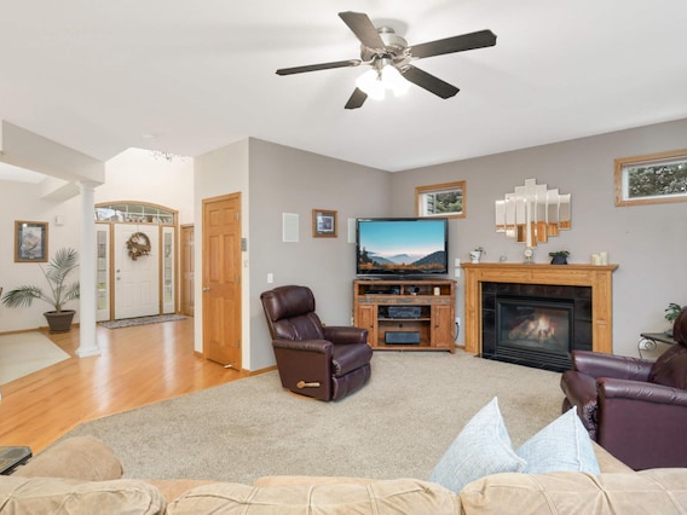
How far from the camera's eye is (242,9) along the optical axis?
1979mm

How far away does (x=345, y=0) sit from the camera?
1918mm

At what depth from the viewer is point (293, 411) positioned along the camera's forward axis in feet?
10.7

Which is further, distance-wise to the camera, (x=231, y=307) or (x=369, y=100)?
(x=231, y=307)

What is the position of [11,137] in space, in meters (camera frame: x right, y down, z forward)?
(-3.13, -1.13, 3.56)

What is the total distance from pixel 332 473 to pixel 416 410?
1164 mm

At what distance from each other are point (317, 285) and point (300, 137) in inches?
73.3

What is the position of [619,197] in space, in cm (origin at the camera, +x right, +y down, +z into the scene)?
(304, -66, 413)

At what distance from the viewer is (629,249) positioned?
13.3 feet

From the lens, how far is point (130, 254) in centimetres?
769

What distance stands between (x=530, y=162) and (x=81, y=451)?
511 cm

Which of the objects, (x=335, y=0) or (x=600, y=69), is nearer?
(x=335, y=0)

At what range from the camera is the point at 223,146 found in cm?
452

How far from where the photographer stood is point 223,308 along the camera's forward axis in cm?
457

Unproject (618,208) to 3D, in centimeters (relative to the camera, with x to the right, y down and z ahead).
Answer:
(303, -54, 413)

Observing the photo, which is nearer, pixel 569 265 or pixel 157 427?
pixel 157 427

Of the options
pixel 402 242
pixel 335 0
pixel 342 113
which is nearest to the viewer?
pixel 335 0

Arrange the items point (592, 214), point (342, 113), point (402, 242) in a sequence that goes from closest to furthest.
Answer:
point (342, 113) < point (592, 214) < point (402, 242)

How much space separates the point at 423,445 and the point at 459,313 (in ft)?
9.69

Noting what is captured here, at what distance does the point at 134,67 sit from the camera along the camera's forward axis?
2.59 m

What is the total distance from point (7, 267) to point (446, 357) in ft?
23.8

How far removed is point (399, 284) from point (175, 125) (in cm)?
337

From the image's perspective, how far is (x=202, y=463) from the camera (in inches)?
96.6
